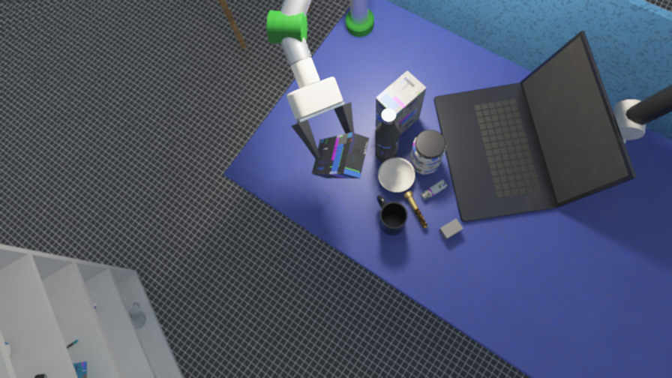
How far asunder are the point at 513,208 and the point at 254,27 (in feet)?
5.499

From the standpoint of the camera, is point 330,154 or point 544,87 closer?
point 330,154

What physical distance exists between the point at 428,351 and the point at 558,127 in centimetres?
105.0

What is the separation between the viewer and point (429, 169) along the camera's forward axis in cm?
111.6

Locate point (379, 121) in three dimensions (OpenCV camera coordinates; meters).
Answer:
(0.115, -0.178, 1.143)

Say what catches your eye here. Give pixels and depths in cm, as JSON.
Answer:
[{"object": "mug", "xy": [391, 217], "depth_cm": 112.7}, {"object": "bottle", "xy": [387, 136], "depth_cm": 102.3}, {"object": "box", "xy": [402, 101], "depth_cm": 103.7}, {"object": "battery", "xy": [433, 190], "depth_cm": 112.1}]

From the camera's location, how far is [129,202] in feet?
6.623

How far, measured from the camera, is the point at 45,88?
2234 millimetres

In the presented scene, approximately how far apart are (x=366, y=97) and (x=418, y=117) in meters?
0.159

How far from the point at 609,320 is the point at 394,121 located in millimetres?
688

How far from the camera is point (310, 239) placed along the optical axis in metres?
1.900

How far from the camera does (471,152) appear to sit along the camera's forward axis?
3.773 ft

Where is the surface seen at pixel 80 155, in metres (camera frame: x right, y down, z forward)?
(-1.236, -0.162, 2.109)

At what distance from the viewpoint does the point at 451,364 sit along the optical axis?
67.44 inches

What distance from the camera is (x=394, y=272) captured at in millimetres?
1091

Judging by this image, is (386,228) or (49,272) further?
(49,272)

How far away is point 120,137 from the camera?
83.41 inches

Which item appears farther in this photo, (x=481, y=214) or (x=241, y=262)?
(x=241, y=262)
